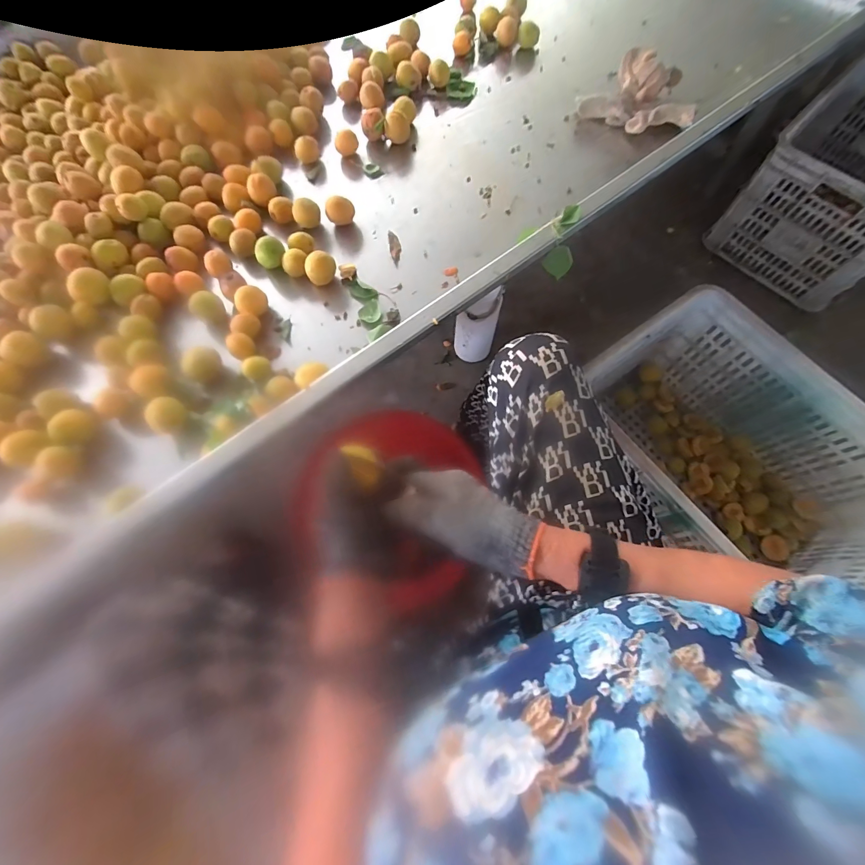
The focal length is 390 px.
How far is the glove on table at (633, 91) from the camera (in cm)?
65.0
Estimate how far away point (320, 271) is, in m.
0.536
